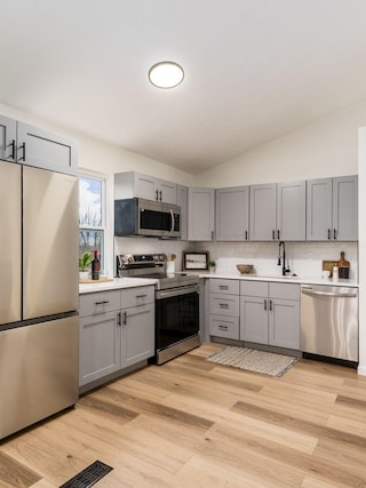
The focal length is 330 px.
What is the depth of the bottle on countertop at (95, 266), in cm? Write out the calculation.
Endpoints: (95, 250), (95, 280)
Actual size ≈ 32.7 cm
Apparent size = 280 - 250 = 30 px
Distance from the camera = focal length * actual size / apparent size = 330 * 32.7 / 30 = 359.7 cm
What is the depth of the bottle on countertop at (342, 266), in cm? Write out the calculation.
Endpoints: (343, 251), (343, 278)
Actual size ≈ 35.2 cm
Apparent size = 278 - 251 = 27 px
Distance from the camera = focal length * actual size / apparent size = 330 * 35.2 / 27 = 430.2 cm
